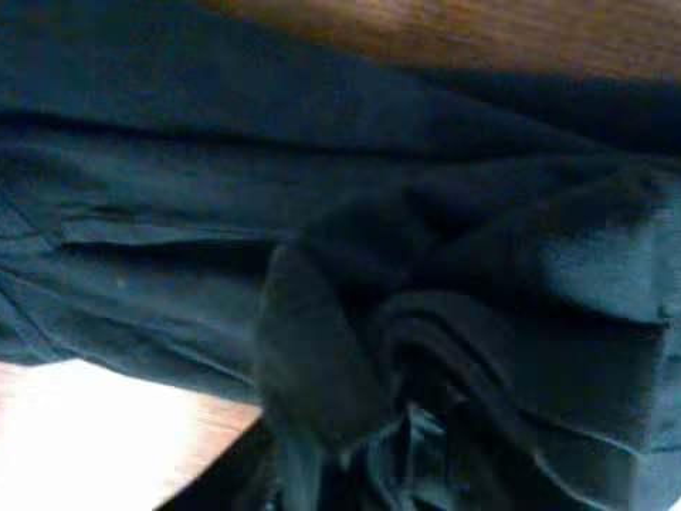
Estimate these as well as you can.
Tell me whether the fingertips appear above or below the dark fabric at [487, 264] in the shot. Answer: Below
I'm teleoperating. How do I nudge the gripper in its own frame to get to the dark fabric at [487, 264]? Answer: Right: 2.6 cm; up: 2.5 cm; forward: 2.3 cm
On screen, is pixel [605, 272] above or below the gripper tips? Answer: Above
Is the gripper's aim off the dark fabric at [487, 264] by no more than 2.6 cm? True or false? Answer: False
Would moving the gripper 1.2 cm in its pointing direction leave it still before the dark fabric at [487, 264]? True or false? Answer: True
